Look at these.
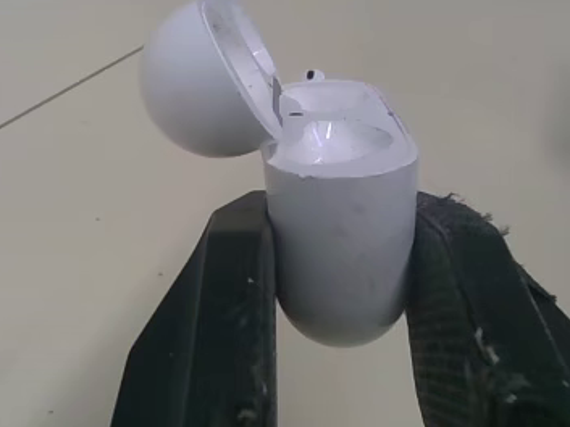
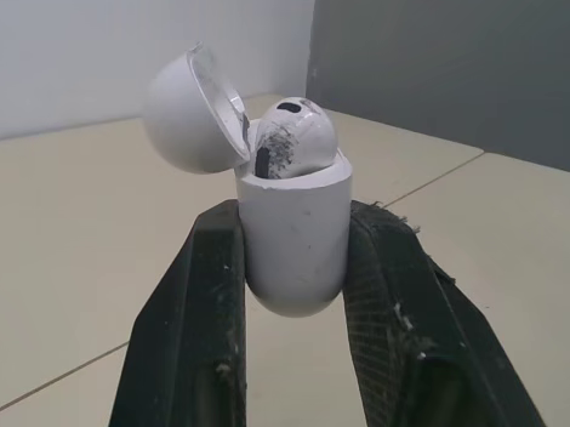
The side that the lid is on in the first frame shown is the left.
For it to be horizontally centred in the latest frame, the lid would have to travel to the right.
